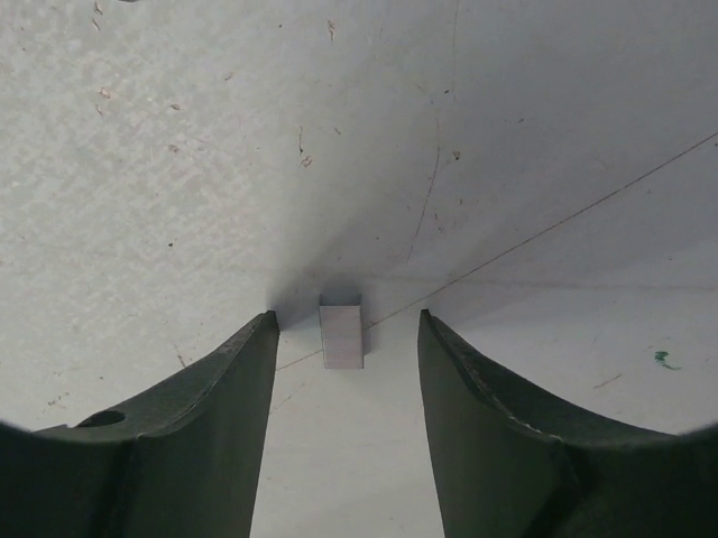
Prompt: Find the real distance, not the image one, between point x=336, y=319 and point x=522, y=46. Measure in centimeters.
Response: 9.0 cm

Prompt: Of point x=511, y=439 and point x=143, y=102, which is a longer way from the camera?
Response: point x=143, y=102

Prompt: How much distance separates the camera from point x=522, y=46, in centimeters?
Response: 10.7 cm

